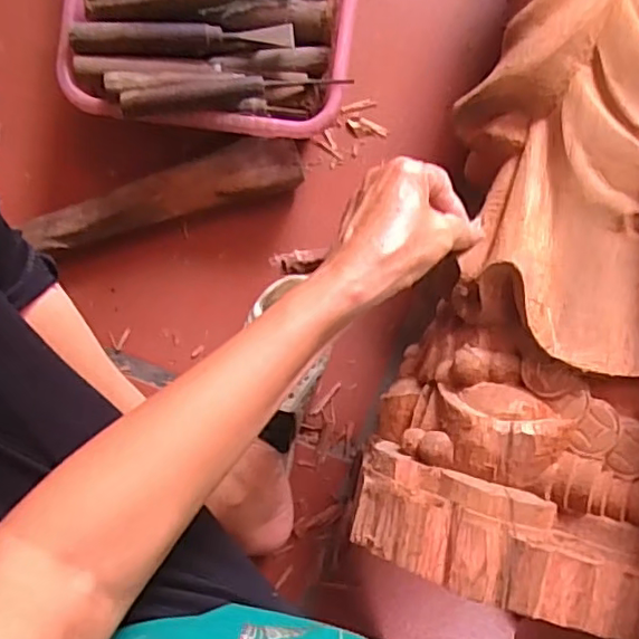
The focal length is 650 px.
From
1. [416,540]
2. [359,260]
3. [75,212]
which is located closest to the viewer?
[359,260]

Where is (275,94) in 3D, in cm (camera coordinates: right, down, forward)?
(-3.7, -18.9, 54.8)

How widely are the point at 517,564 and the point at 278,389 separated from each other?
0.18 meters

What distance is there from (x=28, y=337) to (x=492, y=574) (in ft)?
0.97

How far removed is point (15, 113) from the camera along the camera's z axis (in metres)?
0.62

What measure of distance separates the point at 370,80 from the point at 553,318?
30.5 centimetres

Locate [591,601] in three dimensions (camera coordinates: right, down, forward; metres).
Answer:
(0.159, 0.165, 0.383)

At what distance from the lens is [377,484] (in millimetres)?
434

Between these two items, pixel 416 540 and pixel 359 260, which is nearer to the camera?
pixel 359 260

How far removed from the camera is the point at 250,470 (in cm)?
52.1

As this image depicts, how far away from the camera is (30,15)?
620 millimetres

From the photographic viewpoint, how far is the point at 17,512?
306mm

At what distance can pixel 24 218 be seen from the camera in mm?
604

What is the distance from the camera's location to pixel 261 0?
0.54 meters

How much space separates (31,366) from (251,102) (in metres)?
0.30

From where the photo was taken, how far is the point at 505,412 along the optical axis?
0.41 metres

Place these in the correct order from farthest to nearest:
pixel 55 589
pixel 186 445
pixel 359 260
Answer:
pixel 359 260
pixel 186 445
pixel 55 589

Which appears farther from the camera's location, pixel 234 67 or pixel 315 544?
pixel 315 544

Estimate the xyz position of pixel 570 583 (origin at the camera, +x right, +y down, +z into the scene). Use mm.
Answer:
(147, 155, 384)

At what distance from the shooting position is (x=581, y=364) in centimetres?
39.4

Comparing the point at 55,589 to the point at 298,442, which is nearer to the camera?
the point at 55,589

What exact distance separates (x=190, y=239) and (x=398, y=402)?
10.34 inches

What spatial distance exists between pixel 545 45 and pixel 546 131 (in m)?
0.06
